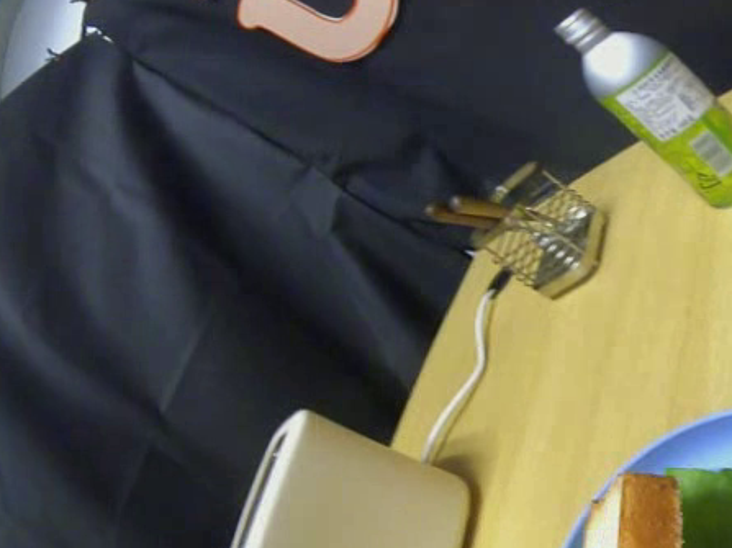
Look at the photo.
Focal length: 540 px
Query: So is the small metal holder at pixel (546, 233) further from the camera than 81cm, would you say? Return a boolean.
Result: false
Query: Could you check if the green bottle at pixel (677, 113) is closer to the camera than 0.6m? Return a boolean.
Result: true
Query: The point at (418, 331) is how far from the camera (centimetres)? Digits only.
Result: 112.6
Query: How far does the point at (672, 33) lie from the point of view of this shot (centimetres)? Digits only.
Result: 50.8
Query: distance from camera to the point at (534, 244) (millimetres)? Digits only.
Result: 469
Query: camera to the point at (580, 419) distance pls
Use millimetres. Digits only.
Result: 333
